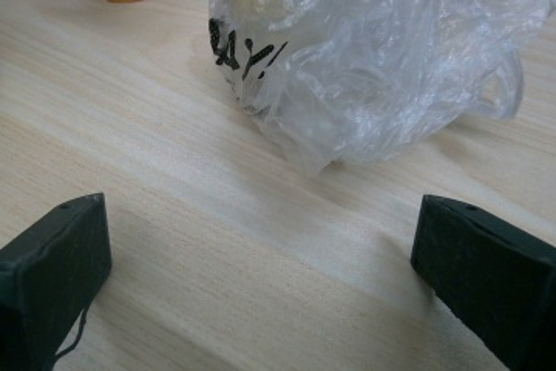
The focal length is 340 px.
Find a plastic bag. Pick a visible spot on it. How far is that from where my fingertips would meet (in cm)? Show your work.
Where the fingertips would meet: at (256, 204), depth ~ 11.2 cm
Plastic bag: at (374, 76), depth ~ 8.5 cm
Forward = object depth - fingertip depth = 8.5 - 11.2 = -2.7 cm
Right of the fingertips ~ 2.8 cm
Down from the fingertips ~ -3.4 cm
Total distance = sqrt(forward**2 + right**2 + down**2) = sqrt((-2.7)**2 + 2.8**2 + (-3.4)**2) = 5.2 cm
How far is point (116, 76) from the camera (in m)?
0.14
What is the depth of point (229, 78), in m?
0.10
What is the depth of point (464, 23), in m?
0.10
